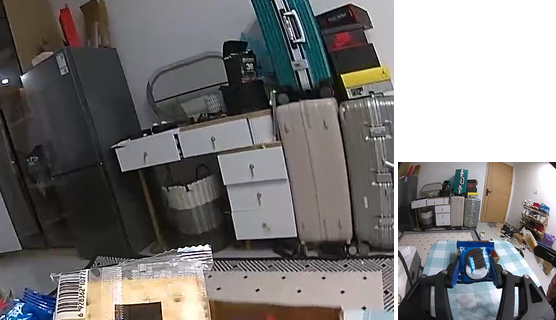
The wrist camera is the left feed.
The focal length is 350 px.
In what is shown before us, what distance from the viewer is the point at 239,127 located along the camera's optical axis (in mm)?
1789

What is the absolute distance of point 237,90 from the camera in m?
1.81

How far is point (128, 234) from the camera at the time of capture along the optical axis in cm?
220.0

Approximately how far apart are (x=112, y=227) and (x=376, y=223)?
5.354ft

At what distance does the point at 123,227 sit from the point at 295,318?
1.92 meters

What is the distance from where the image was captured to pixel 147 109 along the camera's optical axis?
253.0cm

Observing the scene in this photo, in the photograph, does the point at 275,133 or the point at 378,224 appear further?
the point at 275,133

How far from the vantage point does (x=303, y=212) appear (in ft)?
5.62

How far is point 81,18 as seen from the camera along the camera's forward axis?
2557mm

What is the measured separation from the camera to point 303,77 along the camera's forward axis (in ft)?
5.39

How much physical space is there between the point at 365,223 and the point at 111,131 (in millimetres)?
1642

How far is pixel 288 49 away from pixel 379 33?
2.531ft

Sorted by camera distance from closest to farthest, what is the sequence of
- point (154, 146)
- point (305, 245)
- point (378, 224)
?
1. point (378, 224)
2. point (305, 245)
3. point (154, 146)

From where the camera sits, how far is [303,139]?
5.392 ft

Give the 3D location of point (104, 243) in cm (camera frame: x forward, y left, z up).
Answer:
(229.2, 64.4, -57.4)

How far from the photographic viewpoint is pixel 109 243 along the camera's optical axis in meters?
2.27

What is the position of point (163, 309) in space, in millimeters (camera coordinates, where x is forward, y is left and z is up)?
(112, 11, -52)

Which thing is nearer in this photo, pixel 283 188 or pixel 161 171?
pixel 283 188

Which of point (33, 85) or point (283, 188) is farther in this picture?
point (33, 85)

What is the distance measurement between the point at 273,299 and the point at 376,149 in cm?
85.0

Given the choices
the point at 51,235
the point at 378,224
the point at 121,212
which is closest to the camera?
the point at 378,224

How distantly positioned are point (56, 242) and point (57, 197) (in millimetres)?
438

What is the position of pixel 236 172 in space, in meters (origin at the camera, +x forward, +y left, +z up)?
(1.828, -0.208, -0.060)
